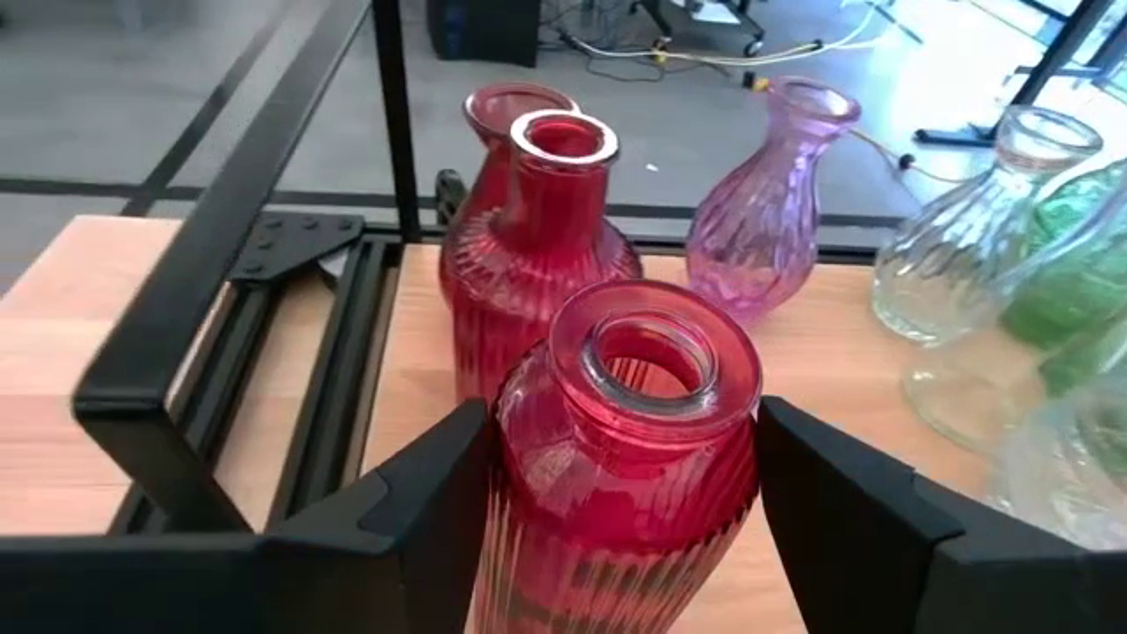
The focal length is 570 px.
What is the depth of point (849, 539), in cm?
7.3
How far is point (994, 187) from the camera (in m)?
0.251
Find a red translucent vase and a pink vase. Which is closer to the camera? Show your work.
Red translucent vase: pixel (624, 481), depth ≈ 9.0 cm
Pink vase: pixel (752, 235), depth ≈ 25.4 cm
Depths: 9.0 < 25.4
Closer to the camera: red translucent vase
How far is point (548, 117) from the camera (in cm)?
15.5
